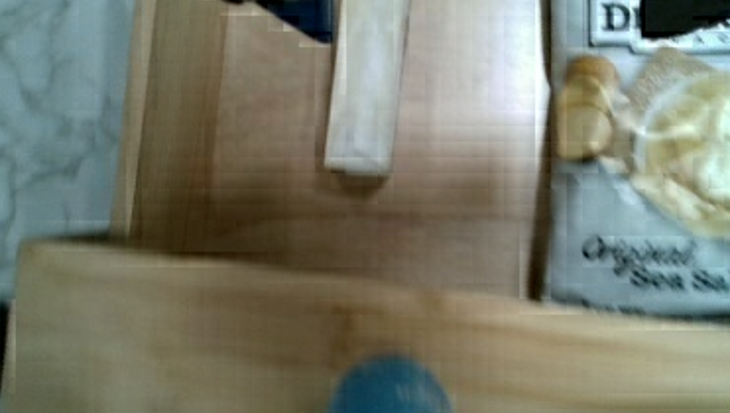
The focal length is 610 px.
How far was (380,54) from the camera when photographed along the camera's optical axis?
10.73 inches

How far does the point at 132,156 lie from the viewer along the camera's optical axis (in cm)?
22.8

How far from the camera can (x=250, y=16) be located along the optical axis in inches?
12.16

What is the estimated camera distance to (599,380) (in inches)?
7.89

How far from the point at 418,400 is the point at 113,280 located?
0.371ft

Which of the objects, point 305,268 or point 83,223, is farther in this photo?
point 83,223

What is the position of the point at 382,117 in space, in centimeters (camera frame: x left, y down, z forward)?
(-0.8, -4.0, 27.2)

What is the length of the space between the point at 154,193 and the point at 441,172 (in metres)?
0.137

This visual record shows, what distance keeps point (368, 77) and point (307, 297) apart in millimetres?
114

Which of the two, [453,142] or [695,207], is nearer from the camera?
[695,207]

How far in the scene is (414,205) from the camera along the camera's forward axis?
303mm

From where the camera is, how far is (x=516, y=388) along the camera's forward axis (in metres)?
0.202

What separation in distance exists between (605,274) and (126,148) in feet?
0.667

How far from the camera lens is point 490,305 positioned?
0.661 ft

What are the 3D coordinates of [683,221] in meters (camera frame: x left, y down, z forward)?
(-0.133, 0.006, 0.256)

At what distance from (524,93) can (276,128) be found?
125 millimetres

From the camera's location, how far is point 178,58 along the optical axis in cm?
25.4

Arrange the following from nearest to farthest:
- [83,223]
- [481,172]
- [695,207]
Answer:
[695,207]
[481,172]
[83,223]

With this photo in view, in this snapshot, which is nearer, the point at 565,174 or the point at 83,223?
the point at 565,174

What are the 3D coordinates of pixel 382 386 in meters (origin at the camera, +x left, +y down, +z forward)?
(-0.005, 0.052, 0.175)

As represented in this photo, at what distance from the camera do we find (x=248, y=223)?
12.14 inches

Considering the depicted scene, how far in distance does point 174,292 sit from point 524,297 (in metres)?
0.169

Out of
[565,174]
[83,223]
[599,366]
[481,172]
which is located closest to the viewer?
[599,366]
